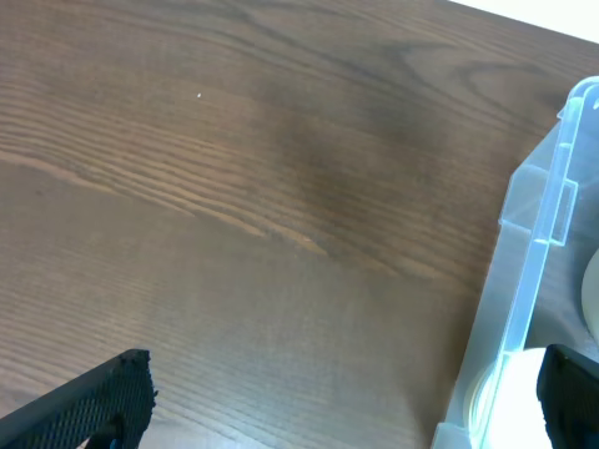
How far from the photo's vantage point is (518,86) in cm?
45.1

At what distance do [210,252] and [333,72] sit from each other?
24.1 centimetres

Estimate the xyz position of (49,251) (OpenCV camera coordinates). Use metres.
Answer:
(-0.233, 0.025, 0.401)

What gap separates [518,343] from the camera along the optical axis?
24.5 cm

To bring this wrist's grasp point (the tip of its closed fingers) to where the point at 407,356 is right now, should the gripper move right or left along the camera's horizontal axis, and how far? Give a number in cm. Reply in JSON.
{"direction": "right", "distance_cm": 9.3}

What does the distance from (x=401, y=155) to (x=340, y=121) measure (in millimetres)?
76

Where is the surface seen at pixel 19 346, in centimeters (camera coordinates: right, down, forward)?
(-24.5, 10.7, 37.7)

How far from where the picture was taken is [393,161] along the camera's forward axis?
42.5 centimetres

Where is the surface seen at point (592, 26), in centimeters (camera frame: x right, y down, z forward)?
(35.5, -24.1, 45.6)

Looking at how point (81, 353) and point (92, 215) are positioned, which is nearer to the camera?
point (81, 353)

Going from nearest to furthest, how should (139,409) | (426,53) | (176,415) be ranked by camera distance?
(139,409) → (176,415) → (426,53)

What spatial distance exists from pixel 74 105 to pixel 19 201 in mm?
112

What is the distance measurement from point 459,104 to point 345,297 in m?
0.256

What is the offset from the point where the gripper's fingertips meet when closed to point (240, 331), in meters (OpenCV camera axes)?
(-0.061, 0.064, 0.284)

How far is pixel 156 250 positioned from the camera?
40.0 centimetres

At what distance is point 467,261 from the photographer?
39.5cm

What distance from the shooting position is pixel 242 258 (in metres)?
0.397

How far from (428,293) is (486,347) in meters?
0.072

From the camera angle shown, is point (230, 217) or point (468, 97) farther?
point (468, 97)

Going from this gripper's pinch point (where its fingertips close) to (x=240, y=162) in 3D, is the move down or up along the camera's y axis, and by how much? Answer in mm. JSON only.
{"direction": "up", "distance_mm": 98}

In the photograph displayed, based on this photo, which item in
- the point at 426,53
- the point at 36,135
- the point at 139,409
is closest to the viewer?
the point at 139,409

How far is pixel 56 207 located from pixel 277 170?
0.709 feet

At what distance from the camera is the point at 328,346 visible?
0.374 m

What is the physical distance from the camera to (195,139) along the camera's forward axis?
43.3cm

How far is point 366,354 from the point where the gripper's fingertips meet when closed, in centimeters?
29.5

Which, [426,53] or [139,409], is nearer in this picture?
[139,409]

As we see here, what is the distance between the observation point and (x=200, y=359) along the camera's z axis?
37.2 centimetres
